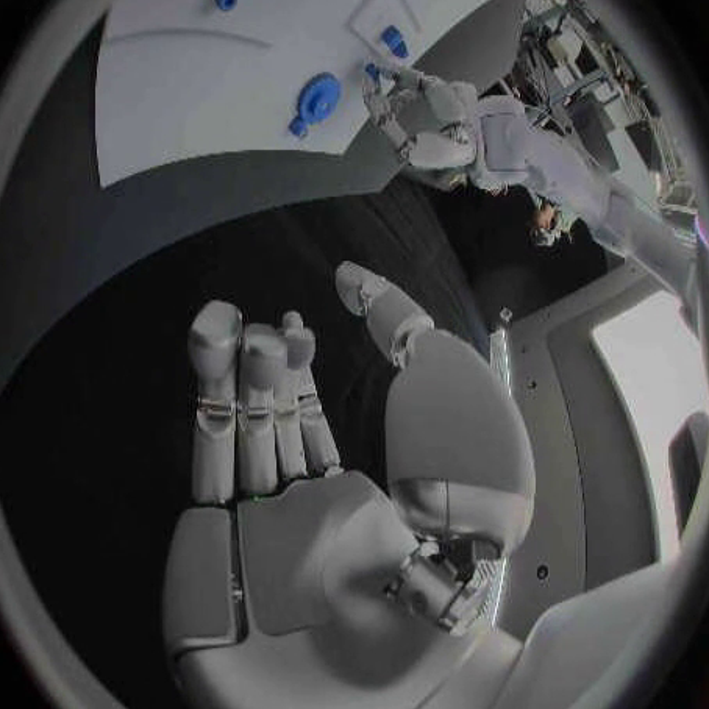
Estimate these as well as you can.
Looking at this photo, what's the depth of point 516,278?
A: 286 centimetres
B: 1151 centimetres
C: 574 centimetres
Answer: A: 286 centimetres
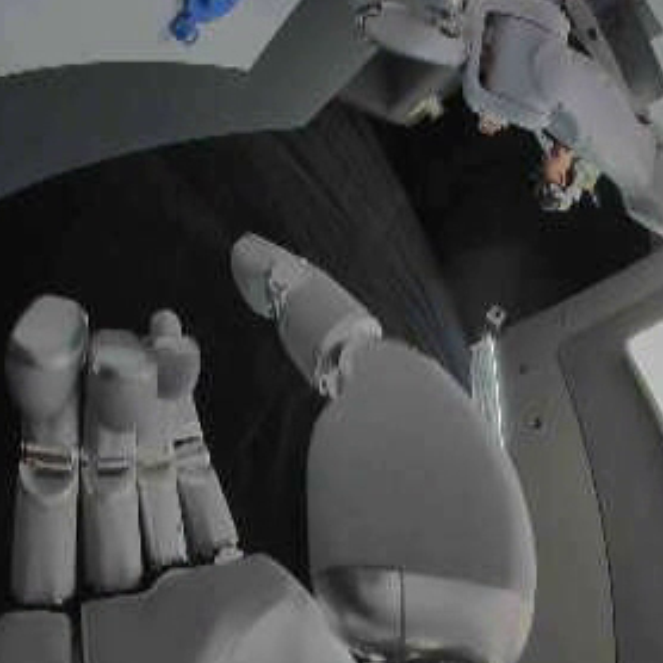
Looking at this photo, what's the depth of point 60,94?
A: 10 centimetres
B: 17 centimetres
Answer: B: 17 centimetres
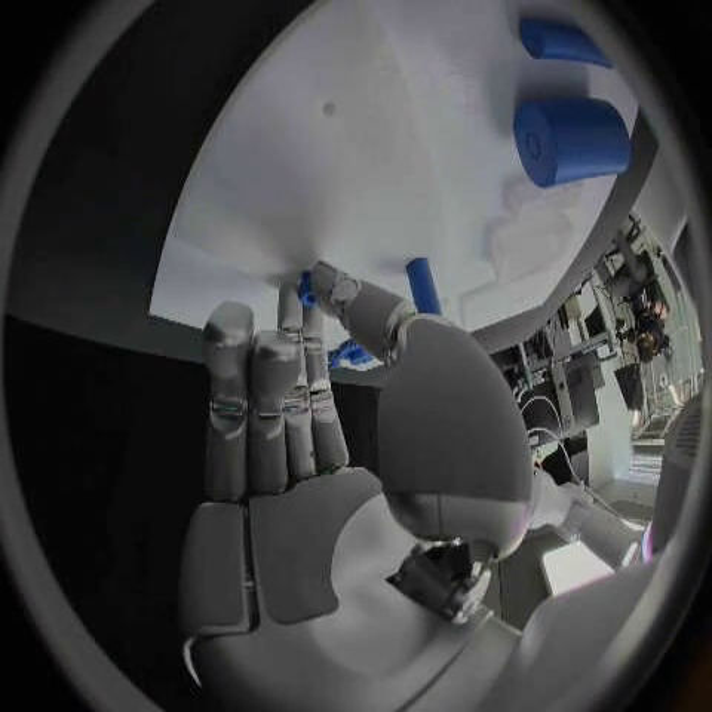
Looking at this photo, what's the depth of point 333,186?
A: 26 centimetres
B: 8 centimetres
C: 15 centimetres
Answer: B: 8 centimetres
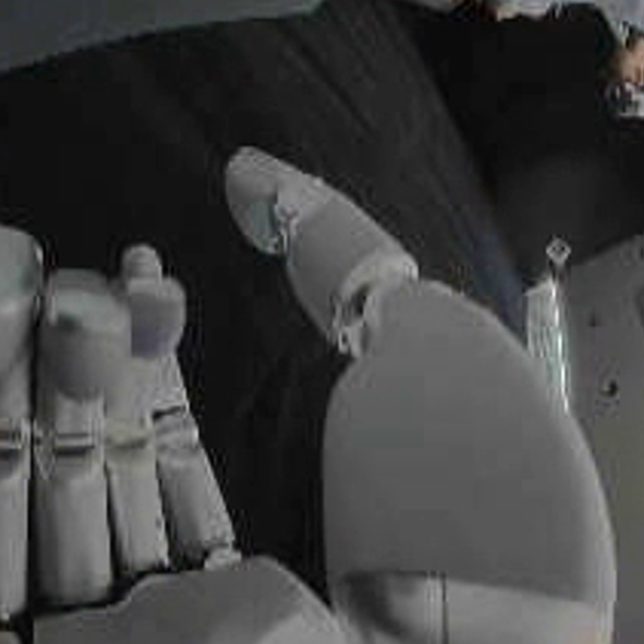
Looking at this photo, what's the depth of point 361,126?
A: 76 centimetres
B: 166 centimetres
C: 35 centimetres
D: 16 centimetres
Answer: B: 166 centimetres
